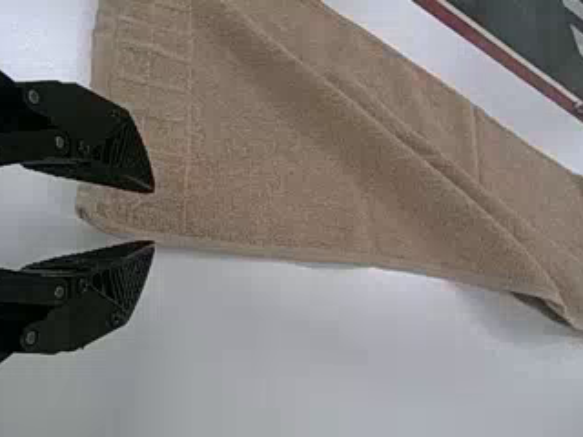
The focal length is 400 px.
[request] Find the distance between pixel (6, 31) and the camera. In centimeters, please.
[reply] 24.7 centimeters
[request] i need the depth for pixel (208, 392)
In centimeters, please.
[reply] 21.1 centimeters
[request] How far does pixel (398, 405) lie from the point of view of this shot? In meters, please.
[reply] 0.260 meters
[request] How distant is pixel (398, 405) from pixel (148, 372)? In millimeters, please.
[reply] 161 millimeters
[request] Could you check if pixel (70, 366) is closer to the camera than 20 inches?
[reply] yep
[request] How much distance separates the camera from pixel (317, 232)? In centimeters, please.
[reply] 29.0 centimeters
